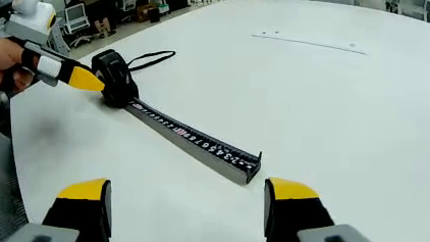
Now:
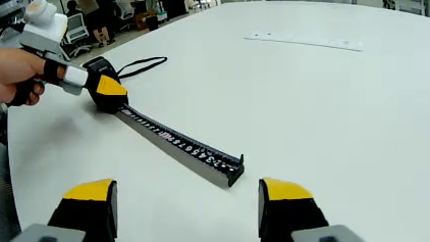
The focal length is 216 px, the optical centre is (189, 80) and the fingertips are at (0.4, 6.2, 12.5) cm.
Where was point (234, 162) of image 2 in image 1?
[252, 159]
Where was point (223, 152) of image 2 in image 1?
[240, 149]
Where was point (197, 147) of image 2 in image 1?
[214, 144]
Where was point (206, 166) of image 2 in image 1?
[224, 163]
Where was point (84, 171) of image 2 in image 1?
[92, 164]
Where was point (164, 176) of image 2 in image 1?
[180, 172]
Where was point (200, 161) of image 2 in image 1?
[217, 158]
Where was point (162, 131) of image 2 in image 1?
[177, 127]
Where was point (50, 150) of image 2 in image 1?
[57, 143]
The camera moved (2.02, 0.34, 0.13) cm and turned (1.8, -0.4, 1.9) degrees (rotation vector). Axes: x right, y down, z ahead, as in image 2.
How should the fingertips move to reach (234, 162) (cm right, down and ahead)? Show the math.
Match in image 1: (252, 159)
Lens distortion: too large to triangulate
Depth by eye ≈ 18.2 cm
Right of the camera ≈ 4.1 cm
Down from the camera ≈ 7.4 cm
From the fingertips = (right, down, depth) − fingertips = (4.1, 7.4, 18.2) − (0.4, 6.2, 12.5) = (3.7, 1.2, 5.7) cm
If I closed now, would that point be between the fingertips? no
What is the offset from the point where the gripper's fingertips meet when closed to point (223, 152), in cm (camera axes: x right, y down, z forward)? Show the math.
Match in image 1: (240, 149)
Lens distortion: small
With the camera's turn undone = (240, 149) rotated by (-1.8, 0.4, -1.9) degrees = (245, 155)
Parallax in x = 245 − 223 = 22 px
Pixels from centre = 245 − 189 = 56 px
Depth = (focal length × move right − pixels from centre × move ahead) / parallax = (216 × 2.02 − 56 × 0.13) / 22 = (436.32 − 7.28) / 22 = 429.04 / 22 = 19.5 cm
Right of the camera ≈ 3.3 cm
Down from the camera ≈ 6.9 cm
From the fingertips = (right, down, depth) − fingertips = (3.3, 6.9, 19.5) − (0.4, 6.2, 12.5) = (2.9, 0.7, 7.0) cm
If I closed now, would that point be between the fingertips? no
